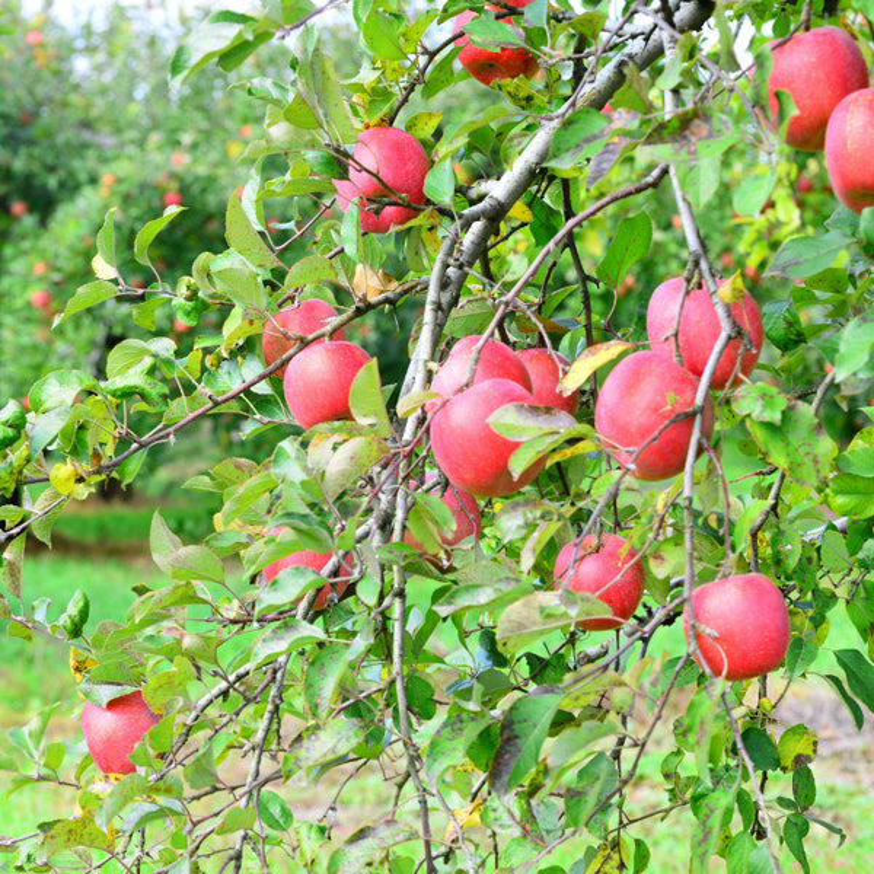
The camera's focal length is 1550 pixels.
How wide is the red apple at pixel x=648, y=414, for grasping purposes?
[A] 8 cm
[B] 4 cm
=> A
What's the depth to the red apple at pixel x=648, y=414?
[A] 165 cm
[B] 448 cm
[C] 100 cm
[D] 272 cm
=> C
